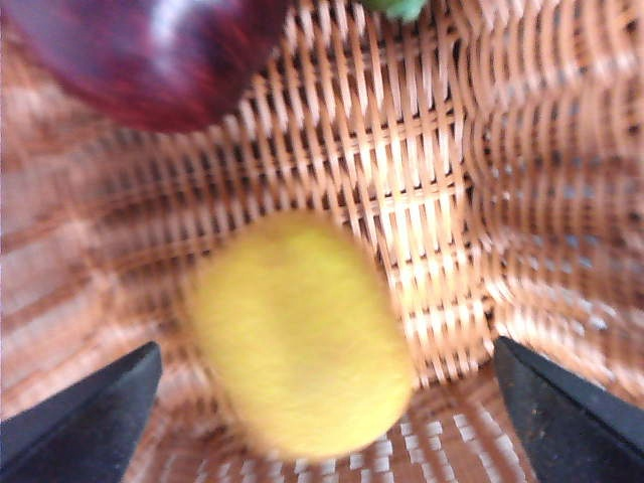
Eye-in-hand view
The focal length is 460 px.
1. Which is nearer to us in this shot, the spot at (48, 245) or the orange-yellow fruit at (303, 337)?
The orange-yellow fruit at (303, 337) is the nearer one.
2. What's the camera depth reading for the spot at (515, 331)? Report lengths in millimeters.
157 millimeters.
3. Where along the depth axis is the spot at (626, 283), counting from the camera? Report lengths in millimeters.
110 millimeters, roughly.
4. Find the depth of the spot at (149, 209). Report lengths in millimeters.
155 millimeters or so.
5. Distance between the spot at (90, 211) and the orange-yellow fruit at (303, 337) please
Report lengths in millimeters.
I get 90 millimeters.
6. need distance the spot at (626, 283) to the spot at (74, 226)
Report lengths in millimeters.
Straight line: 161 millimeters.
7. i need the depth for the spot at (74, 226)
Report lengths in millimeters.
Looks like 152 millimeters.
